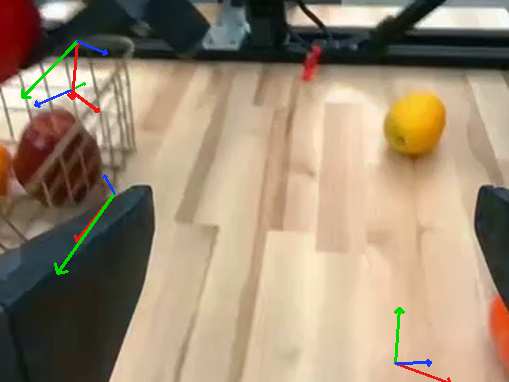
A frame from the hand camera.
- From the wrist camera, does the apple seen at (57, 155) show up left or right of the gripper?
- That's left.
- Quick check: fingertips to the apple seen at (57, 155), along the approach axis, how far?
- Roughly 23.2 cm ahead of the tips.
